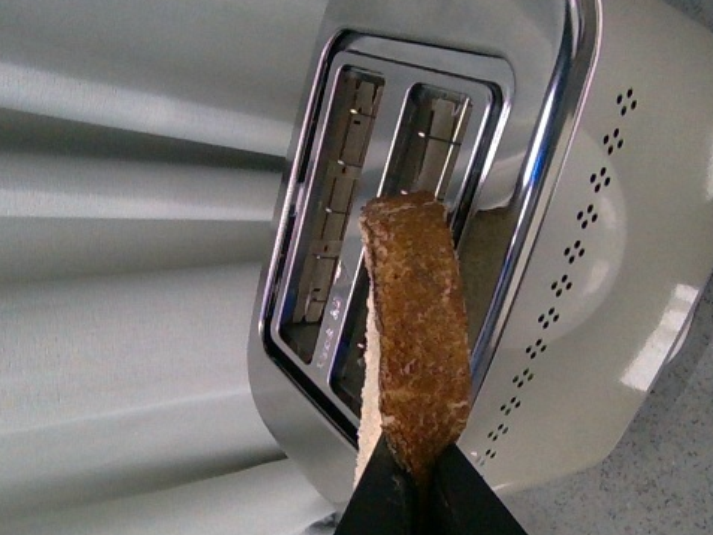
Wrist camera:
Input: Which is further into the scene, the point at (387,57) or the point at (172,522)?
Output: The point at (172,522).
Input: Which of the point at (520,504) and the point at (636,444) is at the front, depth-wise?
Output: The point at (636,444).
Input: Tell me how far into the scene the point at (609,198) sits, measured from the camera. [centimeters] No need to be exact.
Output: 22 cm.
Input: Which one is more in the foreground, the point at (163,393) or the point at (480,319)?
Output: The point at (480,319).
Input: How much distance lies between the point at (480,319) and the point at (387,57), point to point (centimeters)? No need to be exact.
Output: 12 cm.
